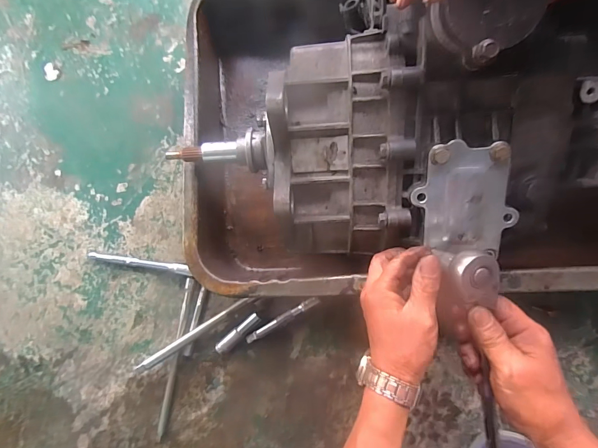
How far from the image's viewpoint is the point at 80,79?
615mm

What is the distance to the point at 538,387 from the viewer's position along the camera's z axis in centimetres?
28.3

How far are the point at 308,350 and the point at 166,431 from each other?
0.836 ft

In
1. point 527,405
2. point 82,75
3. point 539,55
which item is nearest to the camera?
point 527,405

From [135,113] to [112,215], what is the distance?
17.5 centimetres

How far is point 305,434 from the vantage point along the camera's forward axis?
0.508 m

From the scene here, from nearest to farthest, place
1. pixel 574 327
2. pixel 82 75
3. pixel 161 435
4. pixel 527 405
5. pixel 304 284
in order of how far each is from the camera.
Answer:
pixel 527 405, pixel 304 284, pixel 574 327, pixel 161 435, pixel 82 75

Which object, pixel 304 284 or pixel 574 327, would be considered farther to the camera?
pixel 574 327

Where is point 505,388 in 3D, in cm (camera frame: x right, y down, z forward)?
(16.7, 13.4, 29.3)

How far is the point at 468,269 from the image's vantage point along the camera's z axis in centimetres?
31.0

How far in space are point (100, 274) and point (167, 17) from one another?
1.467 feet

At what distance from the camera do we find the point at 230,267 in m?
0.528

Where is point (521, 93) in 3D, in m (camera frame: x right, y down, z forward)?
(0.210, -0.123, 0.346)

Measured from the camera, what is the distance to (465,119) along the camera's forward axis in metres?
0.351

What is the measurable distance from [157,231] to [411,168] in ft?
1.333

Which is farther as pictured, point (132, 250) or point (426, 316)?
point (132, 250)

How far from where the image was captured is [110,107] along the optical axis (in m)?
0.605

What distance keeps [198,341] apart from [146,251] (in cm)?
16.8

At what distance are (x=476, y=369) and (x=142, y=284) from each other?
476mm

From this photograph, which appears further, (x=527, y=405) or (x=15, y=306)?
(x=15, y=306)

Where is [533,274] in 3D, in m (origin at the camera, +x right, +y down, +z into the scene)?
(0.257, 0.055, 0.399)

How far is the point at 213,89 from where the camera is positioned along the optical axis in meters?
0.559

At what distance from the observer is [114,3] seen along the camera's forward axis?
2.032 feet
